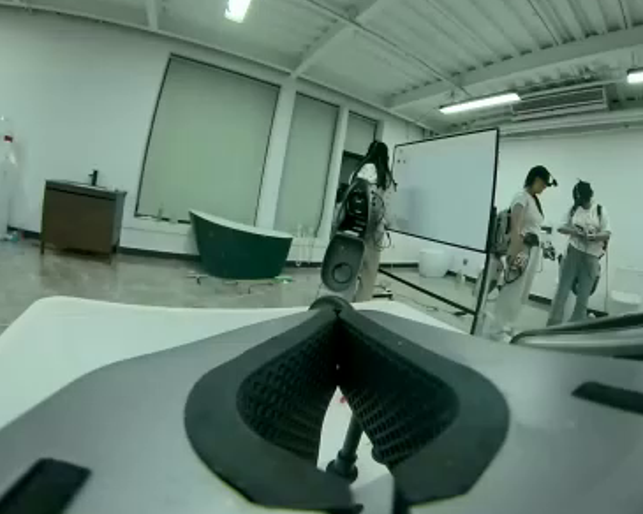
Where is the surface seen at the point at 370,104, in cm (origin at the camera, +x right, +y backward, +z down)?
(69.3, -325.7, -210.9)

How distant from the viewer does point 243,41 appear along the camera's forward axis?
2234mm

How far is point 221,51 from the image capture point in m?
2.304

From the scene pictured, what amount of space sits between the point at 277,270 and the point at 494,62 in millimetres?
3442

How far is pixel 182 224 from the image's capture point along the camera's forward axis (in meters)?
2.879

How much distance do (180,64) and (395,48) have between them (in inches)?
92.25

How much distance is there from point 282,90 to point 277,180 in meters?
1.118

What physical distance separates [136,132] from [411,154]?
286.0 centimetres

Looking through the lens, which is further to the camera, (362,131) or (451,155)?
(362,131)

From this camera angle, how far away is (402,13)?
161.2cm

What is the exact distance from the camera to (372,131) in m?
3.463

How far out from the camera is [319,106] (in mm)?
3044

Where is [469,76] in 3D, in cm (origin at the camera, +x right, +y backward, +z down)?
(175.0, -234.5, -201.8)

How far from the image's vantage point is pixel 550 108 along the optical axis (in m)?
2.325

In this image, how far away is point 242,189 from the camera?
306.0 centimetres

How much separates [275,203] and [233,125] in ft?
3.505

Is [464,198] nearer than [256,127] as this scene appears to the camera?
Yes

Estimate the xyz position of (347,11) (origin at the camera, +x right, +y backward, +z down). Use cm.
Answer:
(22.1, -171.4, -216.7)

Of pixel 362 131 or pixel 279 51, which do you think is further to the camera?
pixel 362 131

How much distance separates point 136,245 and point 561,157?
5390 mm

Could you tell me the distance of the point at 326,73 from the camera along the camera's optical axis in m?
2.720
